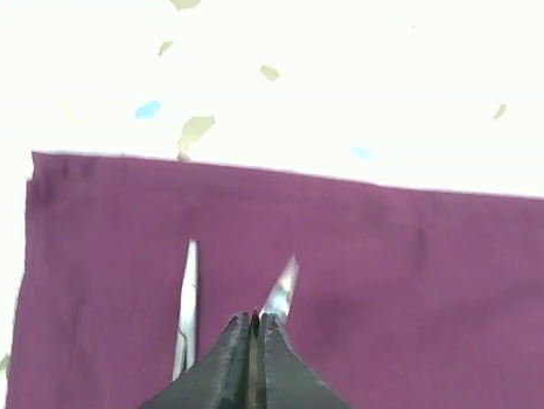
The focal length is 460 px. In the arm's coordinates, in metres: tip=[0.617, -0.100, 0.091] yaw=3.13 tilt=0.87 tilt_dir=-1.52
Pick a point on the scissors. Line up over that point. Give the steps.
Scissors: pixel (281, 293)
Going straight down, the gripper lands at: (274, 300)
Error right in the picture: about 0.004 m
Error up in the picture: about 0.003 m
Picture right, in the arm's axes = (cos(yaw), sin(yaw)) = (cos(3.13), sin(3.13)) = (-1.000, 0.012)
Picture up, in the arm's axes = (-sin(yaw), cos(yaw)) = (-0.012, -1.000)
Move = error right * picture right + error up * picture up = 0.004 * (-1.000, 0.012) + 0.003 * (-0.012, -1.000) = (-0.004, -0.003) m
Target = tip + move = (0.617, -0.100) + (-0.004, -0.003) = (0.613, -0.103) m
Length of the move = sqrt((-0.004)^2 + (-0.003)^2) = 0.005 m
Lined up to begin with (within 0.02 m)? 0.005 < 0.02, so yes
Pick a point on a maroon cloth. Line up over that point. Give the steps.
Maroon cloth: pixel (443, 304)
Going straight down, the gripper lands at: (274, 300)
Error right in the picture: about 0.078 m
Error up in the picture: about -0.001 m
Picture right, in the arm's axes = (cos(yaw), sin(yaw)) = (cos(3.13), sin(3.13)) = (-1.000, 0.012)
Picture up, in the arm's axes = (-sin(yaw), cos(yaw)) = (-0.012, -1.000)
Move = error right * picture right + error up * picture up = 0.078 * (-1.000, 0.012) + (-0.001) * (-0.012, -1.000) = (-0.078, 0.002) m
Target = tip + move = (0.617, -0.100) + (-0.078, 0.002) = (0.539, -0.098) m
Length of the move = sqrt((-0.078)^2 + 0.002^2) = 0.078 m
Lined up to begin with (within 0.02 m)? 0.078 >= 0.02, so no
